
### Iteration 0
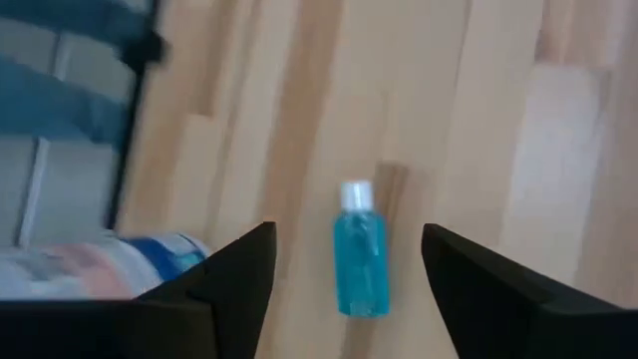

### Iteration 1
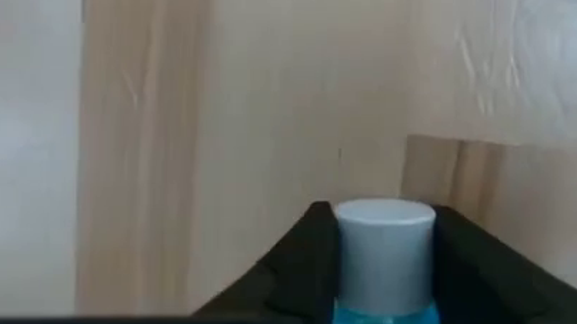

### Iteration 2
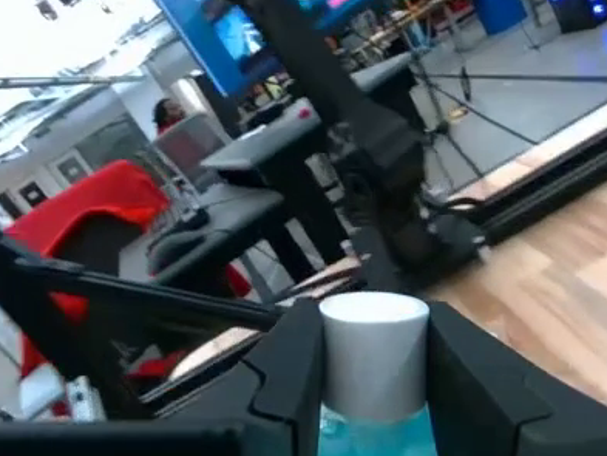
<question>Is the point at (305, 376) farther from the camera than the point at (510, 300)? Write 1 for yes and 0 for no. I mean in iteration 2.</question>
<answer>0</answer>

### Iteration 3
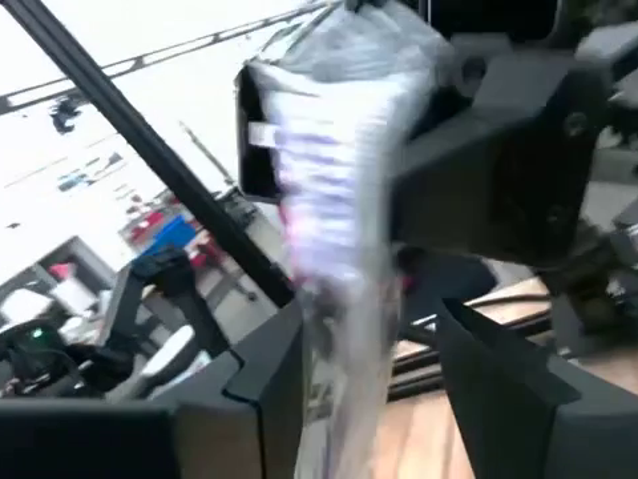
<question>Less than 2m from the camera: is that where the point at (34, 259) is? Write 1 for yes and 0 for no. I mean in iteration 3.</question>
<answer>0</answer>
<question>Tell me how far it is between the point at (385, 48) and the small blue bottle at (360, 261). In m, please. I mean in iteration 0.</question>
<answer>0.154m.</answer>
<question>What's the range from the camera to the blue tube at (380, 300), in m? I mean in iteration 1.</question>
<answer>0.091m.</answer>
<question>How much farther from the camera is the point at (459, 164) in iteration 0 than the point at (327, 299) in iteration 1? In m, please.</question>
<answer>0.136m.</answer>
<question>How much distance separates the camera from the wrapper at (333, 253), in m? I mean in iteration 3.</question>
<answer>0.096m.</answer>
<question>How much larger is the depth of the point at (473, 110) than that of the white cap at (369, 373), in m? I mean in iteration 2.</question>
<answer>4.012m.</answer>
